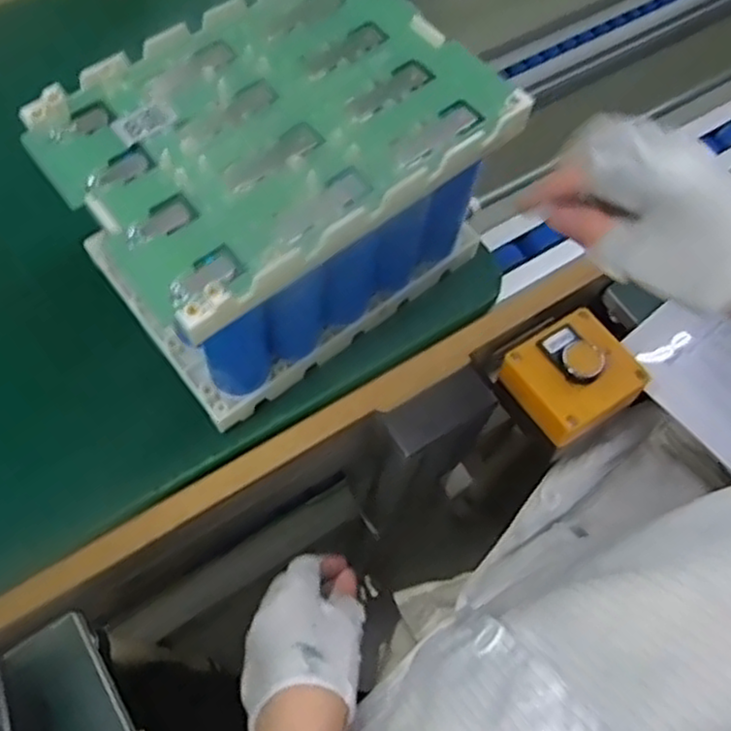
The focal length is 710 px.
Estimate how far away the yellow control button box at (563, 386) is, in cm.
51.9
